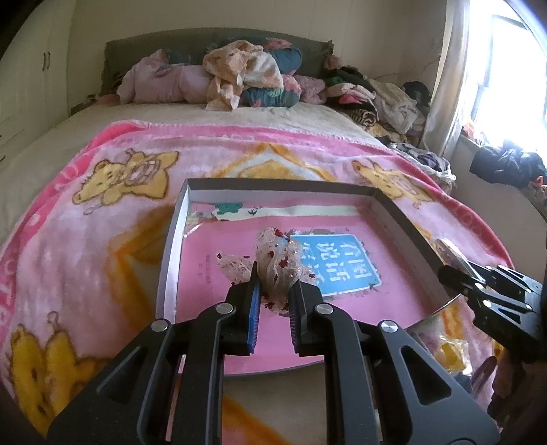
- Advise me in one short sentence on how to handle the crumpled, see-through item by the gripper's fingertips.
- Grip it lightly, as it looks thin and could crush or tear.
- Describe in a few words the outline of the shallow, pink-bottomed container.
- Rectangular with slightly rounded corners
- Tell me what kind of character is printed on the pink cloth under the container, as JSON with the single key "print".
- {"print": "cartoon bears"}
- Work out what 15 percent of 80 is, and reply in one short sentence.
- 15 percent of 80 is 12.
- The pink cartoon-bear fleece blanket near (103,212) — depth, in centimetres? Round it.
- approximately 22 centimeters
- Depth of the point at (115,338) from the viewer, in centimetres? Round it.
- approximately 12 centimeters
